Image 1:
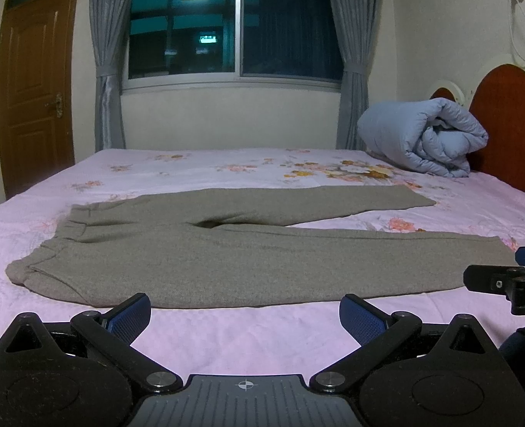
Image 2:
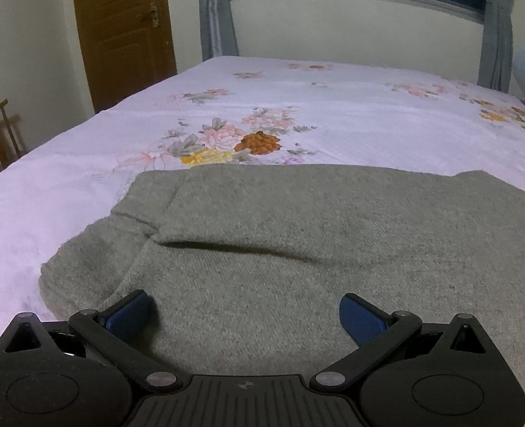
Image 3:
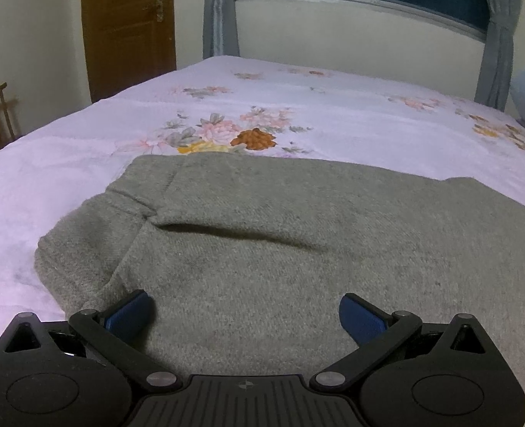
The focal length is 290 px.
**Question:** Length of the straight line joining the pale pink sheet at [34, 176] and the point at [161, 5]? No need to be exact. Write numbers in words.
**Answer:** One thousand eight hundred twenty millimetres.

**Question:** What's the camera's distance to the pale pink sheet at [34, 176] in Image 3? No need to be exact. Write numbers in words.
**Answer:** Two hundred sixty-four millimetres.

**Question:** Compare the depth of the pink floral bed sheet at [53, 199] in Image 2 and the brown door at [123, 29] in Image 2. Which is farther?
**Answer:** The brown door.

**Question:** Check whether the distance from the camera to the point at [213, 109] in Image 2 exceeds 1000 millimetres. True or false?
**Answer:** False.

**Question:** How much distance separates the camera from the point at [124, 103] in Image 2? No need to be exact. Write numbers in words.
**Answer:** Five hundred ninety-five millimetres.

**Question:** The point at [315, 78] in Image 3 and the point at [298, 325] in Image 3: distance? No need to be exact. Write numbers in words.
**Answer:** Eight hundred forty-eight millimetres.

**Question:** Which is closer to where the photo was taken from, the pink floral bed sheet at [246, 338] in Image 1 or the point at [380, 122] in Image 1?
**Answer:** The pink floral bed sheet at [246, 338] in Image 1.

